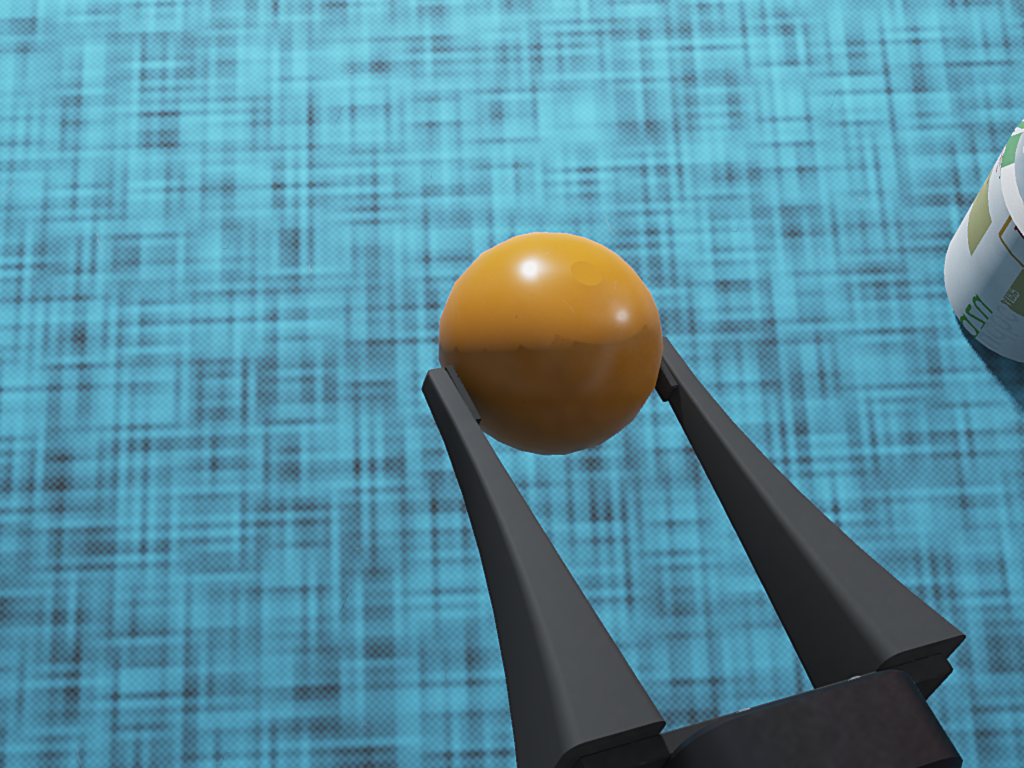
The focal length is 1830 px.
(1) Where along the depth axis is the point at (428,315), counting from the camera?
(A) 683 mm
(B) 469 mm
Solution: (A) 683 mm
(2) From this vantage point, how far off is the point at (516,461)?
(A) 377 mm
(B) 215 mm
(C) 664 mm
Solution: (C) 664 mm
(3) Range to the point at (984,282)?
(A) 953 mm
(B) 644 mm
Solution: (B) 644 mm
